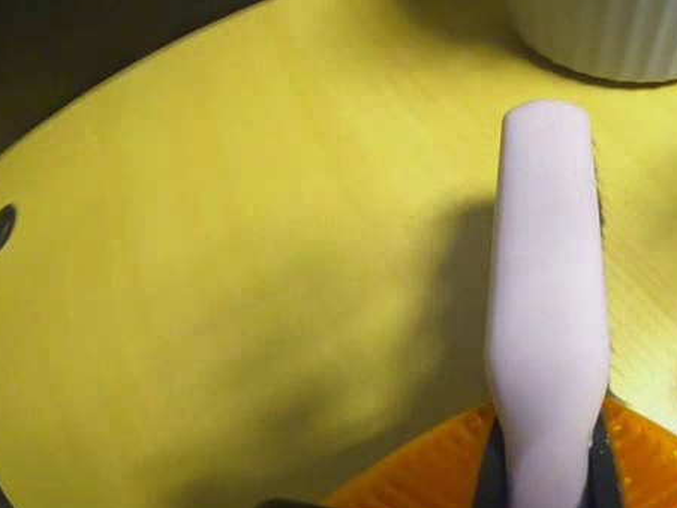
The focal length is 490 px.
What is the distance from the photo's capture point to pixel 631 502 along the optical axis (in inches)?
3.19

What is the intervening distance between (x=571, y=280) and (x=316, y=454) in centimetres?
16.3

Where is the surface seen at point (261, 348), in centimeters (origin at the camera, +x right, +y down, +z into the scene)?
(-4.4, 5.6, 25.3)

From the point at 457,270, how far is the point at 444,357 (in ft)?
0.169

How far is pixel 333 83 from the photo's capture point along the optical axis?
1.133 ft

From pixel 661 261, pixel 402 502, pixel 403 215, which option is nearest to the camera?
pixel 402 502

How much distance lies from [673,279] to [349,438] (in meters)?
0.184

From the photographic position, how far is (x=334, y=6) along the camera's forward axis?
0.408 m

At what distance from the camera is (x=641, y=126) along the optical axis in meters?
0.244

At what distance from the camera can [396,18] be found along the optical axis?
37.1 centimetres

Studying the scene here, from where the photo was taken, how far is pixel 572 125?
139mm

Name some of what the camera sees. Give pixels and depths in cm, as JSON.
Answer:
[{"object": "broom", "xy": [548, 242], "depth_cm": 12.3}, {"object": "yellow counter", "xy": [223, 242], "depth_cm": 29.7}]

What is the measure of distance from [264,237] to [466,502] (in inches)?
8.58

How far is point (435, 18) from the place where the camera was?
35.7cm

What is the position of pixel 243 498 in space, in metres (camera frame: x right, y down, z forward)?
(-0.065, 0.140, 0.218)

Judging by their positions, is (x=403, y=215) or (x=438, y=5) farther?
(x=438, y=5)

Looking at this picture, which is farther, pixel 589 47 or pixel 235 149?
pixel 235 149

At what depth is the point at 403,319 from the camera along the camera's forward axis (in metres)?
0.236
